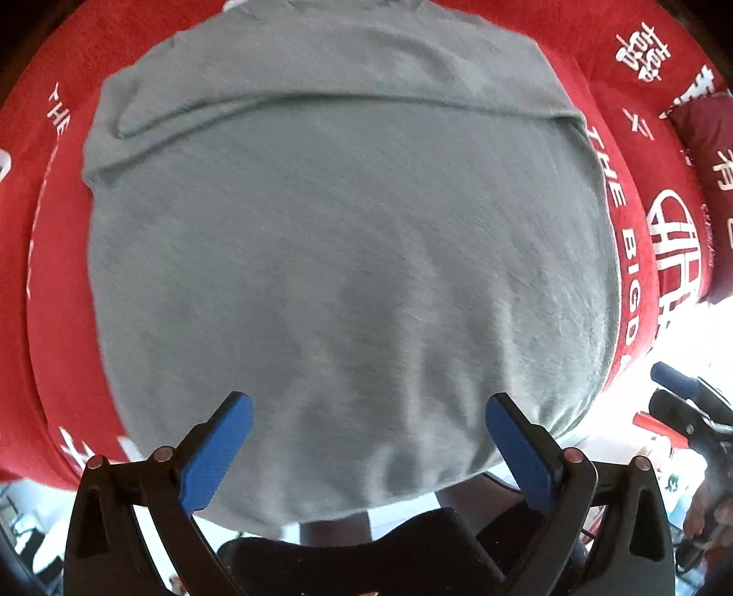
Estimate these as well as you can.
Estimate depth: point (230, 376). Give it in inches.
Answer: 5.7
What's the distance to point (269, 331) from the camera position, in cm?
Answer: 14.5
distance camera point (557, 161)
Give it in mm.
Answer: 175
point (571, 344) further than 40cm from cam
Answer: no
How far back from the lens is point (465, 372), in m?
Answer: 0.165
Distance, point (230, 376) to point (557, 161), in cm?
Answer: 28.9
